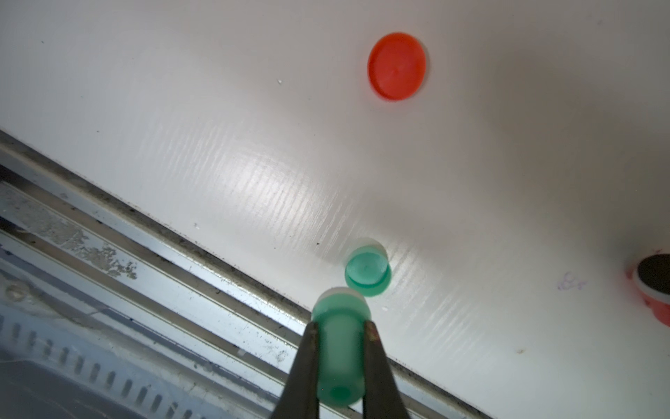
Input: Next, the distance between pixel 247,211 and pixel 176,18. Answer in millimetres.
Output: About 95 millimetres.
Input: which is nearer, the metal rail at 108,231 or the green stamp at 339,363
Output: The green stamp.
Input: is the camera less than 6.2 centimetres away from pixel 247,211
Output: No.
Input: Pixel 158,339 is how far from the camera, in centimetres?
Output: About 15.8 centimetres.
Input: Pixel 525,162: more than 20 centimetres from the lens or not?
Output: No.
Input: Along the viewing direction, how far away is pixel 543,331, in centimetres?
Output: About 14.7 centimetres.
